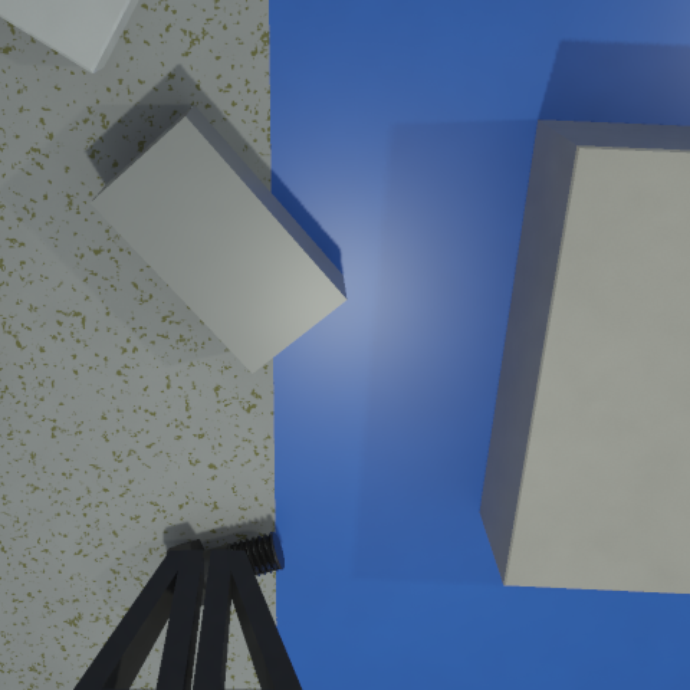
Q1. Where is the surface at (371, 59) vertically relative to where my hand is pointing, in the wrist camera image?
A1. Should be 3.9 centimetres up.

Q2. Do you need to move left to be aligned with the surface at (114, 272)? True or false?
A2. true

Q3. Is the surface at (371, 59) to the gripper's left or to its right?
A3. Right, that's it.

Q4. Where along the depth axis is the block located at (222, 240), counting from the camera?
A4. Around 37.6 centimetres.

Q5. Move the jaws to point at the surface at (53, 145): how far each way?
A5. Move 9.0 centimetres to the left and 0.3 centimetres up.

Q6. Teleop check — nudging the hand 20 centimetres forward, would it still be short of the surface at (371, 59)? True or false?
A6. true

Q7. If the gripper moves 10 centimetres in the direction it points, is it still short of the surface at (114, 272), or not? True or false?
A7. true

